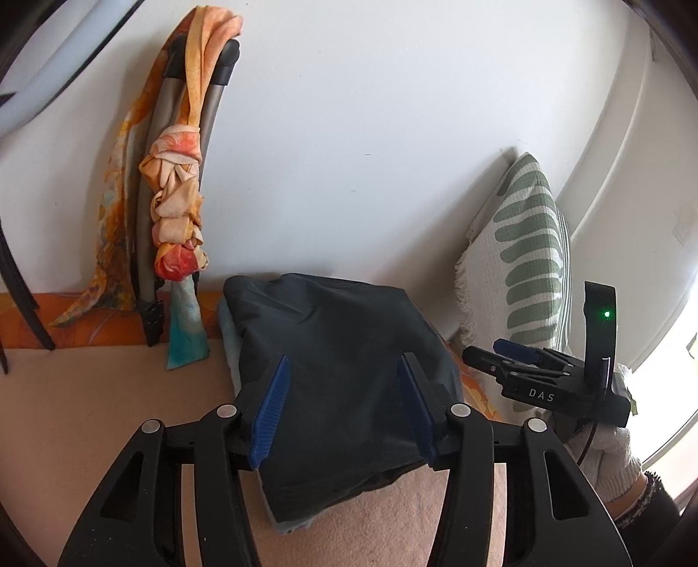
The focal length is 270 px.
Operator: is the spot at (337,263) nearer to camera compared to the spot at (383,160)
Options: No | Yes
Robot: No
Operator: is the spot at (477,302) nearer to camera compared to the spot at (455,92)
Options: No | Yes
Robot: No
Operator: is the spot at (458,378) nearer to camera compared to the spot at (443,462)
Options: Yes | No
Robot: No
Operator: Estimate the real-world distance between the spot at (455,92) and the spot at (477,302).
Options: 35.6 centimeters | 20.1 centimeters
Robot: 35.6 centimeters
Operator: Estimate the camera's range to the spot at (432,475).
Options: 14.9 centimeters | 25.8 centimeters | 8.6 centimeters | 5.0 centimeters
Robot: 25.8 centimeters
